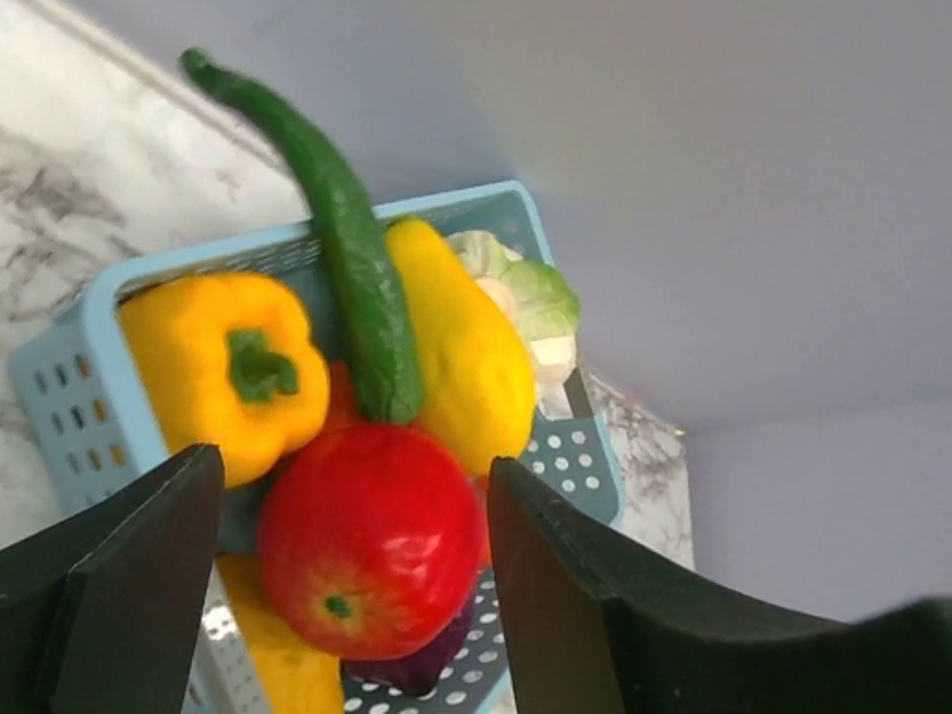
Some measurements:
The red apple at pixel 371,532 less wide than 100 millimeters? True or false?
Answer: True
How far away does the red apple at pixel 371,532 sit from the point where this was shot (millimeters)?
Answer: 221
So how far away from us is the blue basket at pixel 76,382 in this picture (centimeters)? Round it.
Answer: 23
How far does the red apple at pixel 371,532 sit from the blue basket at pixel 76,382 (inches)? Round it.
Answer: 4
